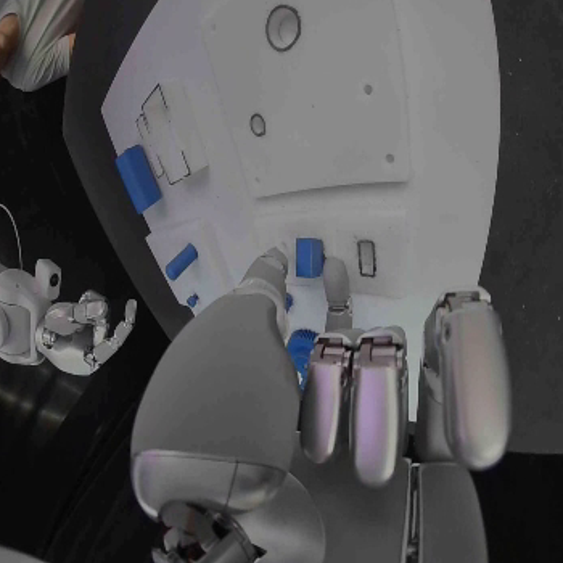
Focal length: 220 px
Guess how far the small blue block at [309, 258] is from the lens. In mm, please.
144 mm
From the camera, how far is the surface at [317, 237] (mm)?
149 mm
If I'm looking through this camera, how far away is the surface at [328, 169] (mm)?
121 mm
